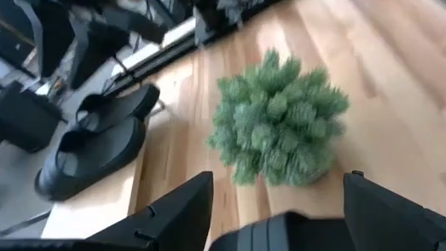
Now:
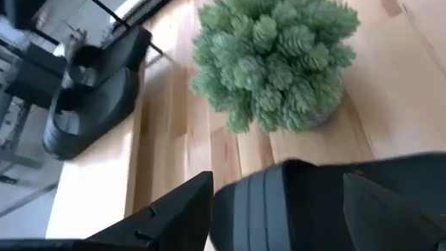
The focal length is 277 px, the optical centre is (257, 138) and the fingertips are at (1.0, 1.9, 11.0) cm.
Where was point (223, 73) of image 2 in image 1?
[239, 135]
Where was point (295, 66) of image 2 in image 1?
[299, 133]
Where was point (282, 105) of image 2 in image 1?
[287, 164]
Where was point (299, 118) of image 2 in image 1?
[299, 176]
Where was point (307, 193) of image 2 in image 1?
[305, 242]
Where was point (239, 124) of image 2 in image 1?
[246, 177]
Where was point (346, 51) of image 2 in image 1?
[339, 125]
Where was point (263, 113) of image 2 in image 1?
[270, 170]
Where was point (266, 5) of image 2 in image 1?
[277, 84]
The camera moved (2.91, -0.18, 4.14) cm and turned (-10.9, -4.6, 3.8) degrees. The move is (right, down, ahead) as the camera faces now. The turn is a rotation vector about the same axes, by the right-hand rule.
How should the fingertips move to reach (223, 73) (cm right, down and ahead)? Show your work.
In image 1: (239, 135)
Lens distortion: small
Corrected for the turn = (239, 135) rotated by (10.9, 4.6, -3.8) degrees = (259, 82)
Disparity in x = 259 - 223 = 36 px
Pixels from centre = 259 - 257 = 2 px
Depth = (focal length × move right - pixels from centre × move ahead) / disparity = (277 × 2.91 - 2 × 4.14) / 36 = (806.07 - 8.28) / 36 = 797.79 / 36 = 22.2 cm
Right of the camera = (x - centre x) × depth / focal length = (223 - 257) × 22.2 / 277 = -2.7 cm
Down from the camera = (y - centre y) × depth / focal length = (73 - 138) × 22.2 / 277 = -5.2 cm
Offset = (right, down, depth) - fingertips = (-2.7, -5.2, 22.2) - (1.0, 1.9, 11.0) = (-3.7, -7.1, 11.2) cm
Between the fingers? no
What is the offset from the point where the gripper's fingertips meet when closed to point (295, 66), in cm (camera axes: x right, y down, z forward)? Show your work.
In image 1: (299, 133)
Lens distortion: small
Corrected for the turn = (299, 133) rotated by (10.9, 4.6, -3.8) degrees = (321, 75)
Disparity in x = 321 - 295 = 26 px
Pixels from centre = 321 - 257 = 64 px
Depth = (focal length × move right - pixels from centre × move ahead) / disparity = (277 × 2.91 - 64 × 4.14) / 26 = (806.07 - 264.96) / 26 = 541.11 / 26 = 20.8 cm
Right of the camera = (x - centre x) × depth / focal length = (295 - 257) × 20.8 / 277 = 2.9 cm
Down from the camera = (y - centre y) × depth / focal length = (66 - 138) × 20.8 / 277 = -5.4 cm
Offset = (right, down, depth) - fingertips = (2.9, -5.4, 20.8) - (1.0, 1.9, 11.0) = (1.9, -7.3, 9.8) cm
Between the fingers? no
